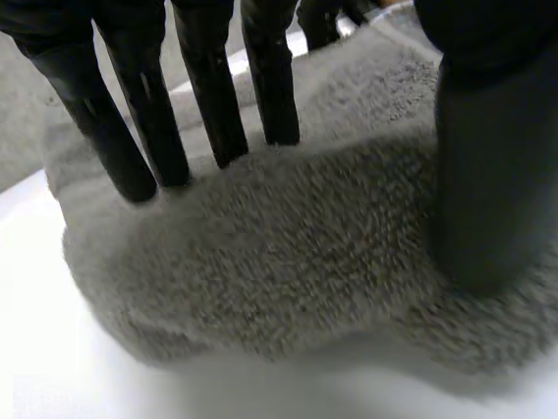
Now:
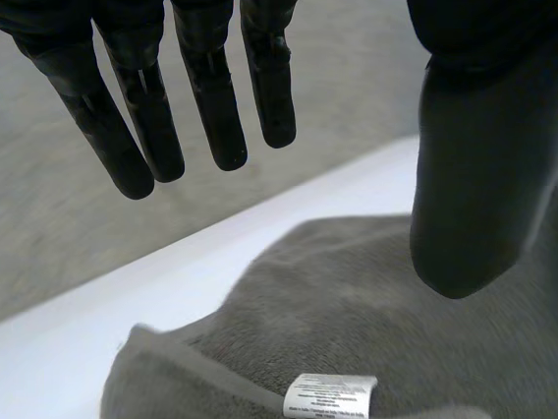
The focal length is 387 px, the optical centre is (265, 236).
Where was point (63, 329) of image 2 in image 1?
out of view
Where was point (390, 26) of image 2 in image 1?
out of view
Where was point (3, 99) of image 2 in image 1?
out of view
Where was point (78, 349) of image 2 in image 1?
out of view
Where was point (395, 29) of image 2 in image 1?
out of view
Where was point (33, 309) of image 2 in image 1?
out of view
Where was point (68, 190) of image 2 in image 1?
out of view
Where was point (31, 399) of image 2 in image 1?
out of view
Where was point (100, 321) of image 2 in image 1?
out of view
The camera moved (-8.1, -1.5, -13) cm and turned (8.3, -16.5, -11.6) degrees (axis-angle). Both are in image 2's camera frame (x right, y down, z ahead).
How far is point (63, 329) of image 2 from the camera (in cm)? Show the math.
Match in image 1: out of view, so can't triangulate
Depth: about 50.5 cm
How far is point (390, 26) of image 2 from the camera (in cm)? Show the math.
Match in image 1: out of view, so can't triangulate
Depth: about 92.7 cm
